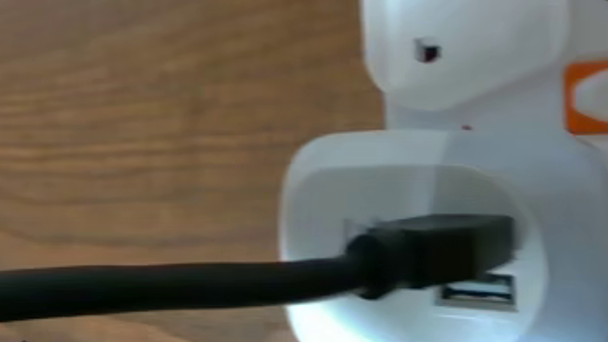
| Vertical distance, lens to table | 16.1 cm |
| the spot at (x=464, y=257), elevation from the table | 8.1 cm |
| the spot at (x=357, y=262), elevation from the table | 9.8 cm |
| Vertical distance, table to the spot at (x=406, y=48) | 3.0 cm |
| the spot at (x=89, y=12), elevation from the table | 0.0 cm |
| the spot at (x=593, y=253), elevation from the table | 5.3 cm |
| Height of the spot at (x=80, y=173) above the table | 0.0 cm |
